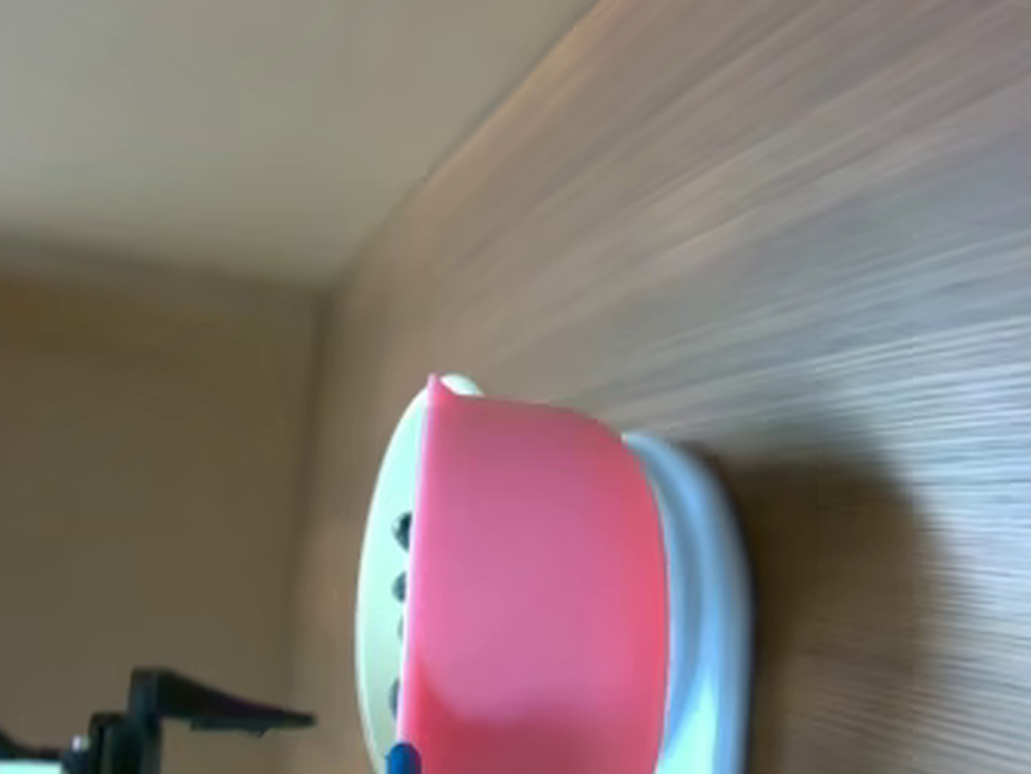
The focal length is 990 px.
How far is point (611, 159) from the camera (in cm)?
49.4
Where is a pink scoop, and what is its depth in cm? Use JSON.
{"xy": [538, 626], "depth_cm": 12.9}
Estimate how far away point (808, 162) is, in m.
0.350
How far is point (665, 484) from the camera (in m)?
0.368
